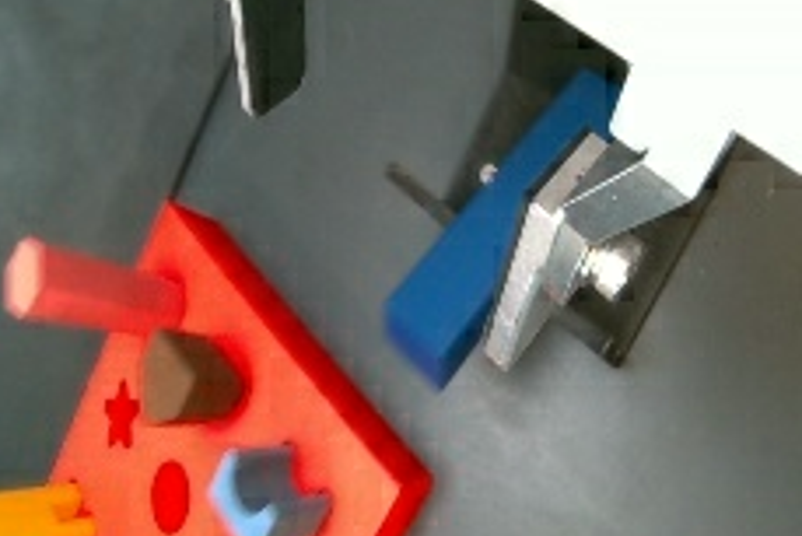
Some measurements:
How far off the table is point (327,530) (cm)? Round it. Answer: About 5 centimeters
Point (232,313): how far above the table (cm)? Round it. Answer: About 5 centimeters
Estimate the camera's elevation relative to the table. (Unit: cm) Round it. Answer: About 31 centimeters
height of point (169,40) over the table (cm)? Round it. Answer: About 4 centimeters
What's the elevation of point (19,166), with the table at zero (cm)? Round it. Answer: About 9 centimeters
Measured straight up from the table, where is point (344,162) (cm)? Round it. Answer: About 0 centimeters
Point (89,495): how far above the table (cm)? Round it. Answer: About 5 centimeters
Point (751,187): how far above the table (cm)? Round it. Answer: About 0 centimeters
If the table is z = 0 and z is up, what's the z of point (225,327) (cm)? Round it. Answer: About 5 centimeters
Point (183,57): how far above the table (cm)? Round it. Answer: About 3 centimeters
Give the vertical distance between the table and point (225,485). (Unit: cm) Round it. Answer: About 10 centimeters
